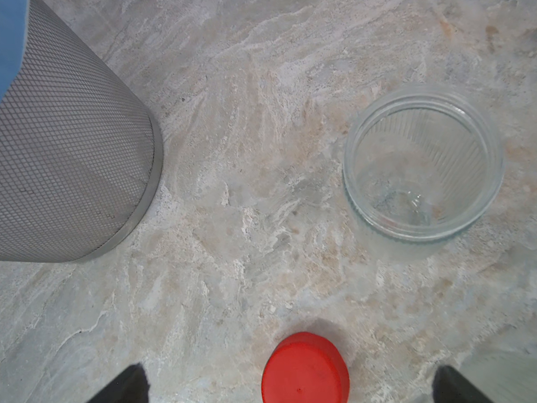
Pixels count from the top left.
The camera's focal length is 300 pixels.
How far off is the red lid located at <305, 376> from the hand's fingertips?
Around 15.8 cm.

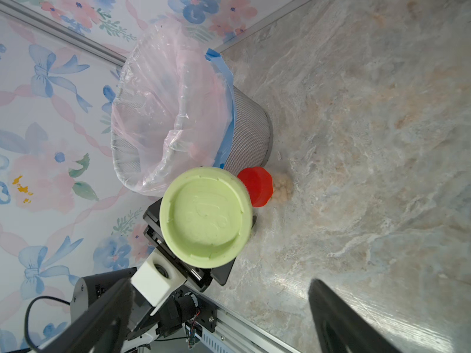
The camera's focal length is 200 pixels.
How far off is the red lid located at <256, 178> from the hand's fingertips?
Around 27.2 cm.

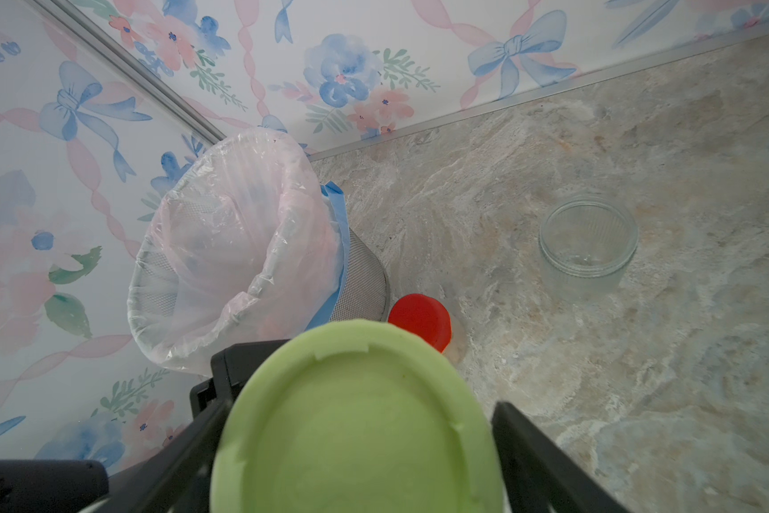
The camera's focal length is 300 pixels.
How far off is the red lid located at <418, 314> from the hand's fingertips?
Around 25.8 cm.

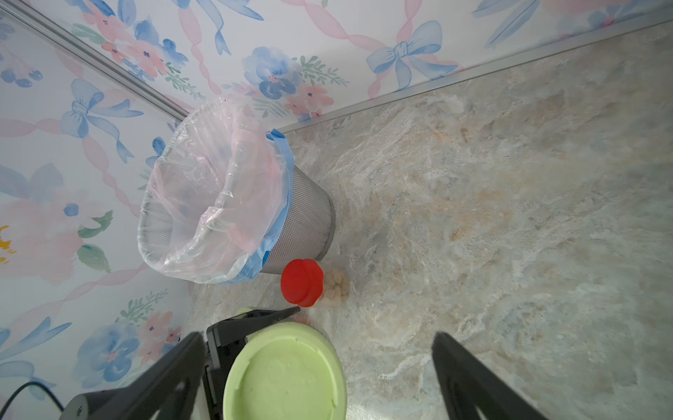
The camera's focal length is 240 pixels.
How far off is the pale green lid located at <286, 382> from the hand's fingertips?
Around 8.0 cm.

